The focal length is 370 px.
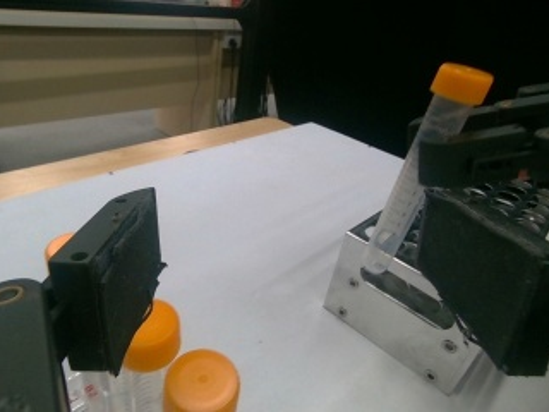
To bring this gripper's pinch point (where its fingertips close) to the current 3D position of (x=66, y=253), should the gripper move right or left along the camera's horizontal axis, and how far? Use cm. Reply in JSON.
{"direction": "left", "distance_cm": 4.1}

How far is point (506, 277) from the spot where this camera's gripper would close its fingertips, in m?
0.06

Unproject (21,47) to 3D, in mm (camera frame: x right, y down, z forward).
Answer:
(-883, -555, 1228)

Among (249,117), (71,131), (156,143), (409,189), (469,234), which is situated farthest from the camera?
(71,131)

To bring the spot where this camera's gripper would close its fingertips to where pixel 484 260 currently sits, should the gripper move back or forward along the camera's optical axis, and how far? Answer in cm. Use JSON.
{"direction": "back", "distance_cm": 3.0}

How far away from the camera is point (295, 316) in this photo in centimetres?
28.5

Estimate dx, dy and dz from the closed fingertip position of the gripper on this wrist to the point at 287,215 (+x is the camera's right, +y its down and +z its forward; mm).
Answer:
(11, 4, 297)

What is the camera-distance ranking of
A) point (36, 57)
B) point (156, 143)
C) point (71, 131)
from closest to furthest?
point (156, 143)
point (36, 57)
point (71, 131)

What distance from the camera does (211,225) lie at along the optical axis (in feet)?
1.21

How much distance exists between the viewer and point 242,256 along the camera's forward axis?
33.5 cm

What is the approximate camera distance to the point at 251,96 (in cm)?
160.0

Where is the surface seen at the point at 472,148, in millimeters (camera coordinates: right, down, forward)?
(80, -23, 157)

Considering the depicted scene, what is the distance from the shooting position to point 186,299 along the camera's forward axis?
28.0cm

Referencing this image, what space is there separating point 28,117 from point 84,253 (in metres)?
1.59

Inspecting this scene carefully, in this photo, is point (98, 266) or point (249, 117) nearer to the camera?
point (98, 266)

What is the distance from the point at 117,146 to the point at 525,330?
7.338 ft

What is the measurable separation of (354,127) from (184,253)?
1.11m

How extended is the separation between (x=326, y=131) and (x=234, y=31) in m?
1.34

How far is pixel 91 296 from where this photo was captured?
64 mm

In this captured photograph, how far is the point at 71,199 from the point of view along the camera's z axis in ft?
1.21

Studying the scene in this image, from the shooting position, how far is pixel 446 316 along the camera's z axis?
23.3cm

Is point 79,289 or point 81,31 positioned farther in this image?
point 81,31

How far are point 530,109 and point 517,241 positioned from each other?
13.9 centimetres

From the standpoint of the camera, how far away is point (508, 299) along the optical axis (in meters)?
0.08

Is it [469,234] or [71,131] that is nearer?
[469,234]

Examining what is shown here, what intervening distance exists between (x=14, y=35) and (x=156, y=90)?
57.6 centimetres

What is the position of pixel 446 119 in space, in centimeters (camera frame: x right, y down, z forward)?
(7.1, -3.6, 15.9)
